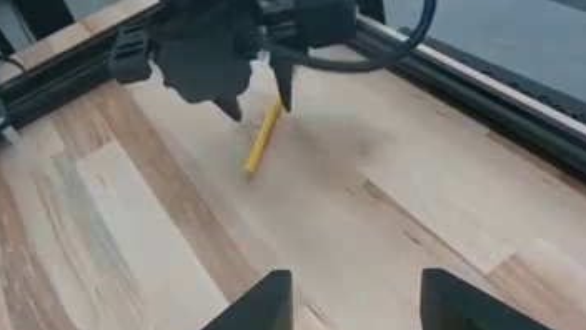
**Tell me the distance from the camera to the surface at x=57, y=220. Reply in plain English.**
The picture puts the surface at x=57, y=220 at a depth of 44.4 centimetres.

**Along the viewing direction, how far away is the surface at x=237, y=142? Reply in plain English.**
In camera coordinates, the surface at x=237, y=142 has a depth of 46.2 centimetres.

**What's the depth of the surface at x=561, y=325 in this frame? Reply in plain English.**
The distance from the camera to the surface at x=561, y=325 comes out to 28.2 centimetres.

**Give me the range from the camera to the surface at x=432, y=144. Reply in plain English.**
The range from the camera to the surface at x=432, y=144 is 40.5 centimetres.

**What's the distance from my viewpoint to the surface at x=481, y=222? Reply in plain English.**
Looking through the camera, the surface at x=481, y=222 is about 34.3 centimetres away.

